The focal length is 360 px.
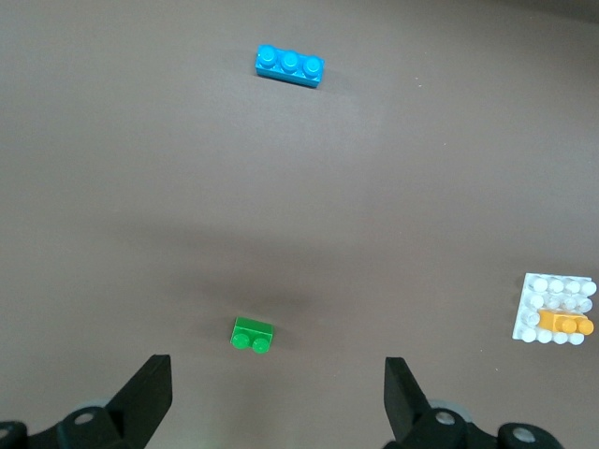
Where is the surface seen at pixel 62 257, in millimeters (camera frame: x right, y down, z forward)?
(-377, 46, 565)

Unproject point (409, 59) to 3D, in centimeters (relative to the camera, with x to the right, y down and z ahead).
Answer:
(16.7, -26.4, 56.2)

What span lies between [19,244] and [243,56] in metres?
0.449

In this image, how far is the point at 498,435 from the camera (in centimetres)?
10.2

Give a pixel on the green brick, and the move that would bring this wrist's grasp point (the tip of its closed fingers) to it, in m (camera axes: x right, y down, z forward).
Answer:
[253,335], offset (-0.068, 0.108, 0.412)

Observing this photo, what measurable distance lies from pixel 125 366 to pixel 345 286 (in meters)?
0.396

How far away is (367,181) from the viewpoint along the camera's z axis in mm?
591

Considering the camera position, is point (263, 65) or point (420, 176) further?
point (420, 176)

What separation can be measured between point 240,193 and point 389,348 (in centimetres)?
38.1

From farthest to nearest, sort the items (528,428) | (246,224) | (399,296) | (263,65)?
(399,296) > (246,224) > (263,65) > (528,428)

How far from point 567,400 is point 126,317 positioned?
2.775 feet

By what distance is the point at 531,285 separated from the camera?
650mm

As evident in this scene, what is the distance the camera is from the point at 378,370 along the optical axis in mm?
658

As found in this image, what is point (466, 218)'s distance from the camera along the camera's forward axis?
0.620 metres

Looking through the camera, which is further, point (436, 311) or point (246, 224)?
point (436, 311)

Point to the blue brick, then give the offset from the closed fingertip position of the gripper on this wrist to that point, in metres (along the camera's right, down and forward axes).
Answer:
(290, 65), offset (-0.006, -0.288, 0.336)

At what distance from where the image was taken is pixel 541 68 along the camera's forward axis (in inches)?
23.06

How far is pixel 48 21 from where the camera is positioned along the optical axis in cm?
50.4

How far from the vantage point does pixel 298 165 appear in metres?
0.575
